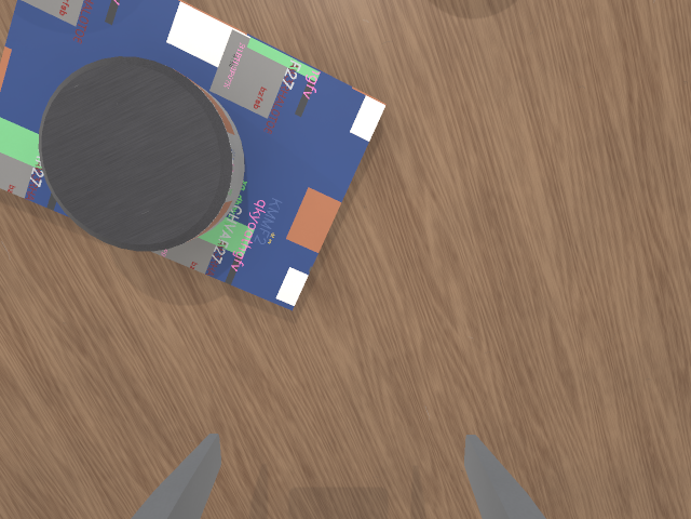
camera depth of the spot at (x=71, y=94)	16.5 centimeters
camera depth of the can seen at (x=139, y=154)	17.1 centimeters
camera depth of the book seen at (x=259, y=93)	20.1 centimeters
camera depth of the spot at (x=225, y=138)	17.4 centimeters
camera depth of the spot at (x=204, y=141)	17.1 centimeters
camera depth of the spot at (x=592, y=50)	21.8 centimeters
